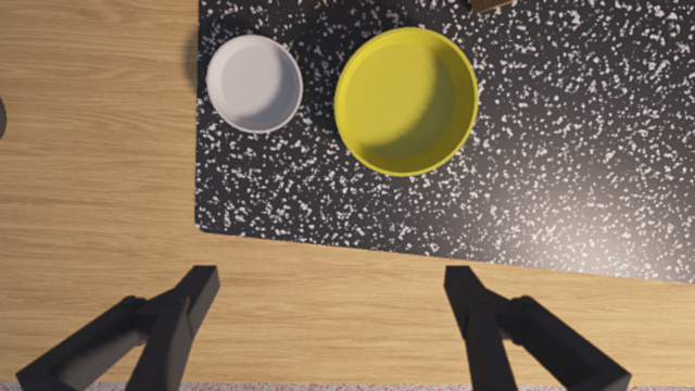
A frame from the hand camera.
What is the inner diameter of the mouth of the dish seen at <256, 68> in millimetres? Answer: About 90 millimeters
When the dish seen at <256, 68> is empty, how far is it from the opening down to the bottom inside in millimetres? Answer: About 18 millimeters
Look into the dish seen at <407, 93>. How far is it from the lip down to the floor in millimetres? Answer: About 34 millimeters
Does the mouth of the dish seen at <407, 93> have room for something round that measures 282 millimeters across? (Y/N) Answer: N
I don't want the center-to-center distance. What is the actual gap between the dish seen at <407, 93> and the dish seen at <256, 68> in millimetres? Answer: About 34 millimeters
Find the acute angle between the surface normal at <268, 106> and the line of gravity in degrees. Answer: About 0 deg
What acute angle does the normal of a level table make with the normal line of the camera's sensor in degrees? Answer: About 19 deg
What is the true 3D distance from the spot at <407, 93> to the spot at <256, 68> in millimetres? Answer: About 160 millimeters
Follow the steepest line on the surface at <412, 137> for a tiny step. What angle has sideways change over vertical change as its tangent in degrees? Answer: About 90 deg
